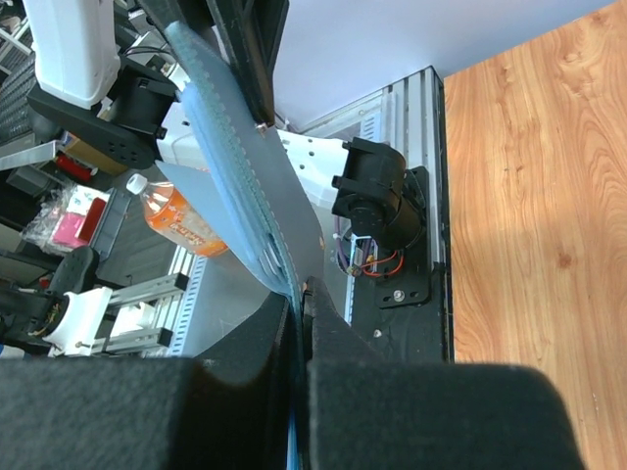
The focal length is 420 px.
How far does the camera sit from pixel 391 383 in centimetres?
3.2

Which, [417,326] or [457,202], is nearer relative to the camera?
[417,326]

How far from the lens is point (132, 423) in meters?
0.03

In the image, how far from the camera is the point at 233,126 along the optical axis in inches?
4.94

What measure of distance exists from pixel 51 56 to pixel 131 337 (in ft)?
1.92

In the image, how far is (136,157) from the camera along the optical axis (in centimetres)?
43.9

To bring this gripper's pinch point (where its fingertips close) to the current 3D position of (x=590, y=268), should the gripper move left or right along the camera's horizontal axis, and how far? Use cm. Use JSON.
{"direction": "right", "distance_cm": 26.4}

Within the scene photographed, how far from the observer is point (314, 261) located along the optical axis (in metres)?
0.15

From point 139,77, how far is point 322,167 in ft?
0.71

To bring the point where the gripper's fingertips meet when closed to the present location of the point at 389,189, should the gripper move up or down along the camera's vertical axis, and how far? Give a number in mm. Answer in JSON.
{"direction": "up", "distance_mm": 65}

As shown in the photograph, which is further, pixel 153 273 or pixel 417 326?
pixel 153 273

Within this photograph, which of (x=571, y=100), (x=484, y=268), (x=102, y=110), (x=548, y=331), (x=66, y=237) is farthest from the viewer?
(x=66, y=237)

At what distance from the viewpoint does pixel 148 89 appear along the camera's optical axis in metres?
0.44

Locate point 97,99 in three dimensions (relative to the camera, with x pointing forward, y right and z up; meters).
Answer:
(0.403, -0.206, 0.130)

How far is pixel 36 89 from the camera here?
1.281ft

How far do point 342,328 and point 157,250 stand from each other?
2.93 m

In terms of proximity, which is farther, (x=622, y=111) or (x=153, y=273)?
(x=153, y=273)

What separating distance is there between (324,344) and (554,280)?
39.5 centimetres

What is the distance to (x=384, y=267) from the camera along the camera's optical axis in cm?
52.8

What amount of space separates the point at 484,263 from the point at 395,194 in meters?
0.13

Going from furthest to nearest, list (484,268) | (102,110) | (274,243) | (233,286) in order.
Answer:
1. (233,286)
2. (484,268)
3. (102,110)
4. (274,243)

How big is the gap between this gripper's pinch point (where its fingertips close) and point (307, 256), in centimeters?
1.4

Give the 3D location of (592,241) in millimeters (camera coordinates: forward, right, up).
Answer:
(399, 270, -6)

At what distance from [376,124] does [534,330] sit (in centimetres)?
41.6

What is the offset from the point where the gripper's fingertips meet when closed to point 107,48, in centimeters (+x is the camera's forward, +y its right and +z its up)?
(21.4, -17.5, 18.0)

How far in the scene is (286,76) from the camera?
73.4 cm

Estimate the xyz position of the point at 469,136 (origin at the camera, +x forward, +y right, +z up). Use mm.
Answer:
(558, 210, 132)
